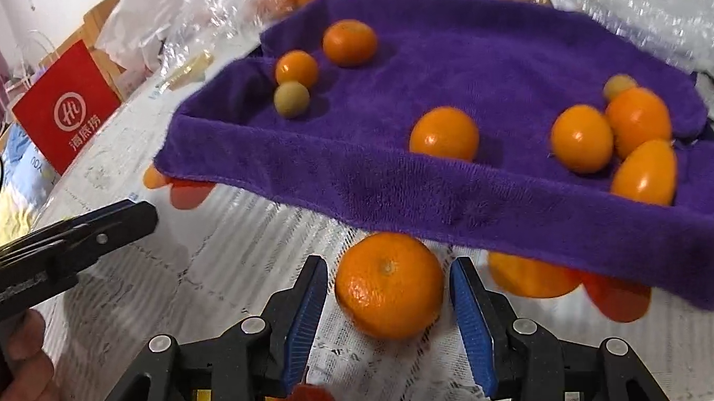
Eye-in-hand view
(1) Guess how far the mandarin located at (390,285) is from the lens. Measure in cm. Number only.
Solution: 10.1
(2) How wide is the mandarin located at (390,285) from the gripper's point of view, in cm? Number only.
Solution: 3.8
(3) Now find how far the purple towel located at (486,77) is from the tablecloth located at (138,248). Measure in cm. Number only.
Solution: 25.8
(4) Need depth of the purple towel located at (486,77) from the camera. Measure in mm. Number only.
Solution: 210
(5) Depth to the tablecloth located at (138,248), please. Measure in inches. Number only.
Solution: 6.1
